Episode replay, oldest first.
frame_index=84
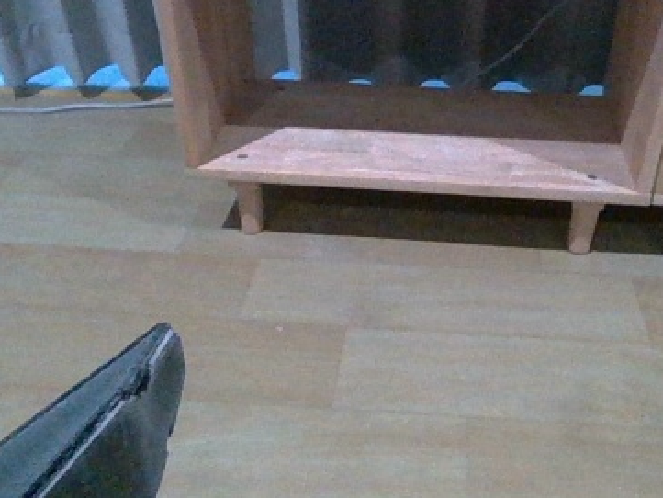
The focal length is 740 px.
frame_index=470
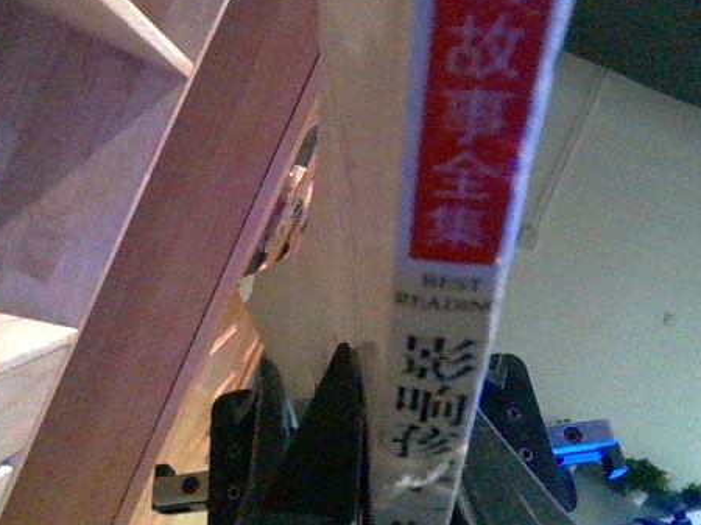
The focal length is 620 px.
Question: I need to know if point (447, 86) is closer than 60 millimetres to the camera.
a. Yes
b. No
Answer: a

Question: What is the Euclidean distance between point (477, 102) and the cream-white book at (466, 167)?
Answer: 6 millimetres

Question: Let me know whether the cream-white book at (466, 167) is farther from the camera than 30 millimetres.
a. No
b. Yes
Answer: b

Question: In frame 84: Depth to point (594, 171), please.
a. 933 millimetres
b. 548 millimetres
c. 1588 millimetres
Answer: a

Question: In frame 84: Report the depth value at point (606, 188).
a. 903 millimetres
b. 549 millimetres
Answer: a

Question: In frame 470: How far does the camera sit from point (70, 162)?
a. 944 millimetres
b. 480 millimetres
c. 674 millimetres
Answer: c

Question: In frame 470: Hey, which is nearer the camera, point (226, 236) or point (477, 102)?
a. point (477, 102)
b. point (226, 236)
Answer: a

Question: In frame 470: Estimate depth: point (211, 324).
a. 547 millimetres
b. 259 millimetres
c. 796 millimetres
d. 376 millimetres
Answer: c

